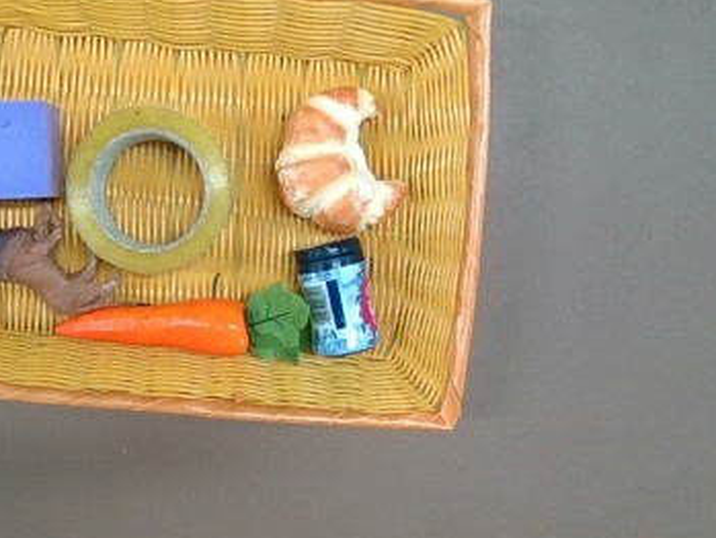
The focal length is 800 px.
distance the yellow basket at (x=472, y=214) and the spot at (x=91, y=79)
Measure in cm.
28.2 centimetres

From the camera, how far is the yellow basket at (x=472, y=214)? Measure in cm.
53.8 centimetres

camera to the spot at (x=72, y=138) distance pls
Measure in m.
0.558 metres

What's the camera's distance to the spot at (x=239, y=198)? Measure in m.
0.579 metres

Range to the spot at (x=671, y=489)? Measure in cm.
64.3 centimetres

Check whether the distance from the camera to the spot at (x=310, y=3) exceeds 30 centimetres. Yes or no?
yes

